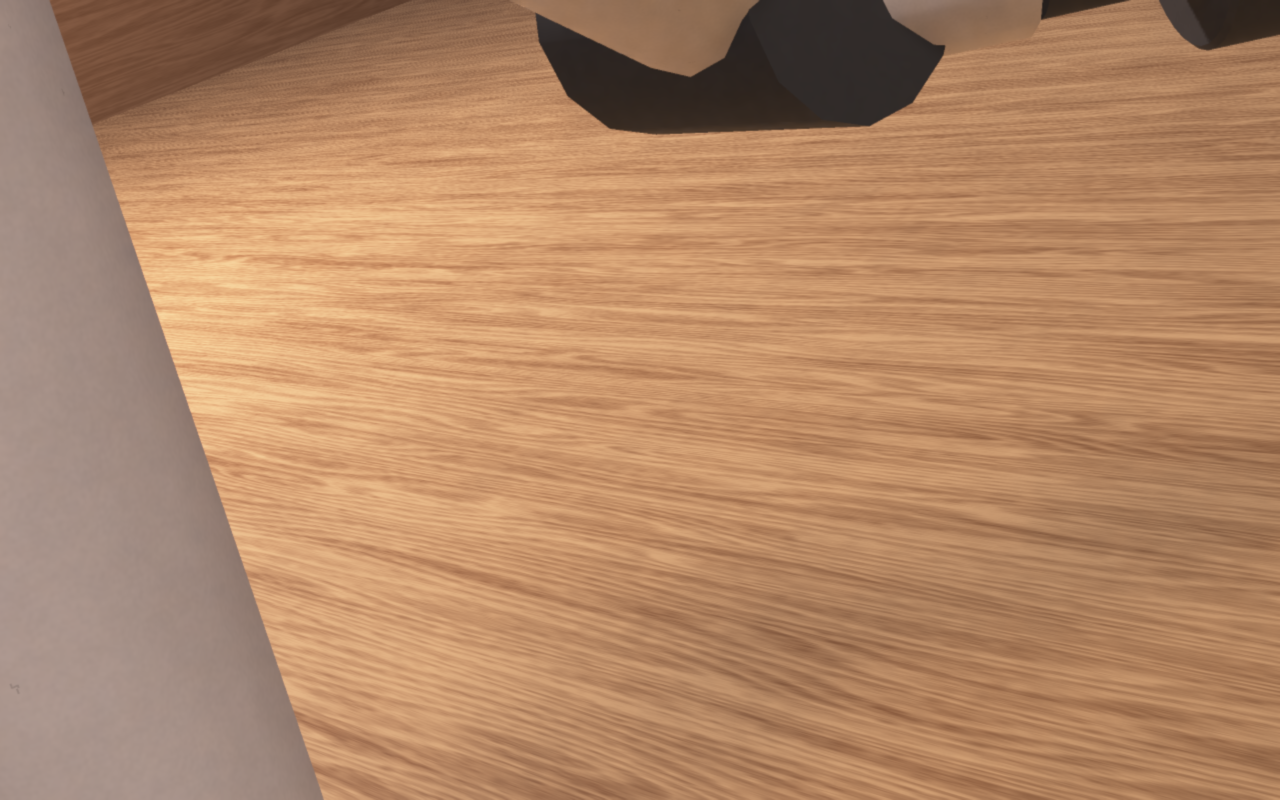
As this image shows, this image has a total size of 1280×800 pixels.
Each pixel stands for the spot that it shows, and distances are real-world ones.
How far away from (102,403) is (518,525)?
726 mm

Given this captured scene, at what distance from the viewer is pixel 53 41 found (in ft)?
0.637

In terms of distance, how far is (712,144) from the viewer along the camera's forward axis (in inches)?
62.95

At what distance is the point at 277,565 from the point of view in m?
0.958

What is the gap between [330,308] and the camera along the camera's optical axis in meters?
1.441

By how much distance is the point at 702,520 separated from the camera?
2.813 ft

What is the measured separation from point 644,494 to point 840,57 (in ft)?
1.642

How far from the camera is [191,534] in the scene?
0.665 ft

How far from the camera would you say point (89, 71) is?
122.00 inches

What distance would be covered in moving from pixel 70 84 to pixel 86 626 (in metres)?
0.059

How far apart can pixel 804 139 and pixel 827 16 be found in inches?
43.63

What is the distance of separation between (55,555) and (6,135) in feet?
0.143

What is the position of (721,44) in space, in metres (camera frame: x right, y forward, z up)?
(0.019, 0.413, 0.082)

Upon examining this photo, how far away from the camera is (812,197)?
133.9cm

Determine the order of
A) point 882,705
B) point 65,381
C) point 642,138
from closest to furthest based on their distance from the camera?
point 65,381
point 882,705
point 642,138

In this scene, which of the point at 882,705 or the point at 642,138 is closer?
the point at 882,705

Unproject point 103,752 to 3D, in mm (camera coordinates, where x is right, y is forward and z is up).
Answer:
(-58, 194, -38)

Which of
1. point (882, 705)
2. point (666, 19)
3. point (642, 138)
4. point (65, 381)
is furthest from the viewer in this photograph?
point (642, 138)

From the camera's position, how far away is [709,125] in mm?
456

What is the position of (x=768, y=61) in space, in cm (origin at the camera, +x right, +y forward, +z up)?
(2.9, 41.1, 7.8)

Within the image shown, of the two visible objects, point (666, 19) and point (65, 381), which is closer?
point (65, 381)
